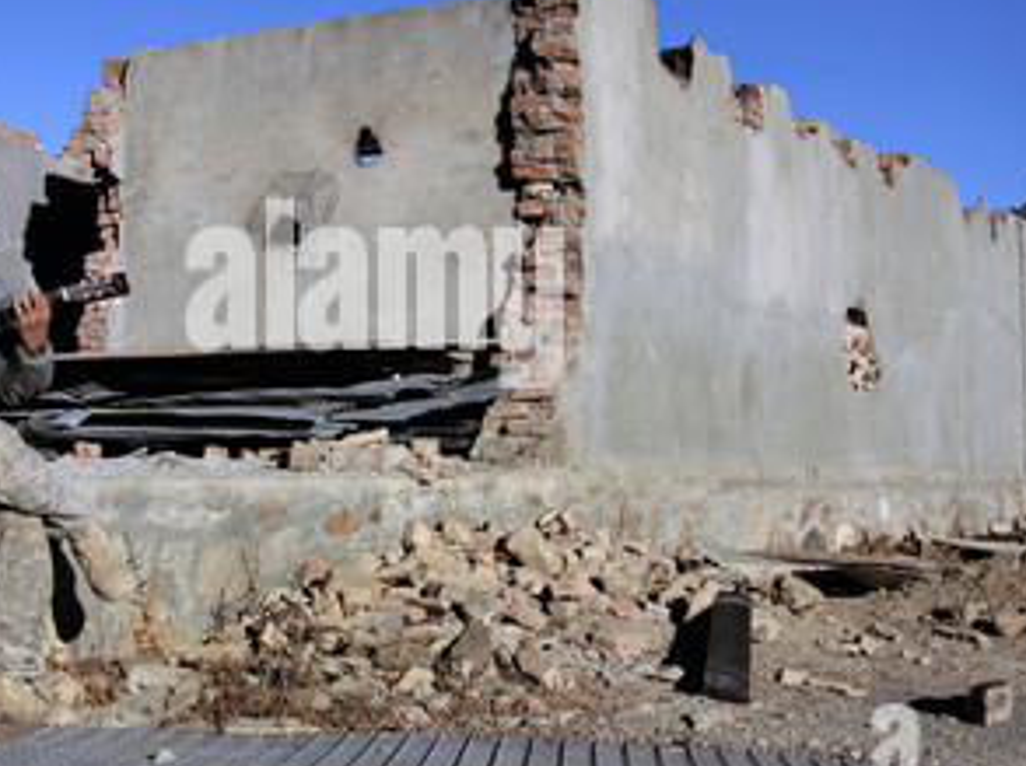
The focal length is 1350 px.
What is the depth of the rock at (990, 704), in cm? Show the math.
Edge pixels: (967, 704), (1013, 704)
Actual size ≈ 14.8 cm
Size in pixels = 1013 - 967 = 46 px
Distance from the camera = focal length × actual size / size in pixels = 1350 × 14.8 / 46 = 434.3 cm
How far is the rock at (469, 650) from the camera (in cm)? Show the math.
Edge pixels: (470, 622), (470, 681)
Actual size ≈ 20.5 cm
Size in pixels = 681 - 622 = 59 px
Distance from the camera = focal length × actual size / size in pixels = 1350 × 20.5 / 59 = 469.1 cm
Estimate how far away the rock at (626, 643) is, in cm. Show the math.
Edge pixels: (590, 637), (669, 641)
Actual size ≈ 30.2 cm
Size in pixels = √((669 - 590)² + (641 - 637)²) = 79 px
Distance from the camera = focal length × actual size / size in pixels = 1350 × 30.2 / 79 = 516.1 cm
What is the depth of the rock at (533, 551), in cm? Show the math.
Edge pixels: (512, 530), (556, 576)
Actual size ≈ 29.1 cm
Size in pixels = √((556 - 512)² + (576 - 530)²) = 64 px
Distance from the camera = focal length × actual size / size in pixels = 1350 × 29.1 / 64 = 613.8 cm
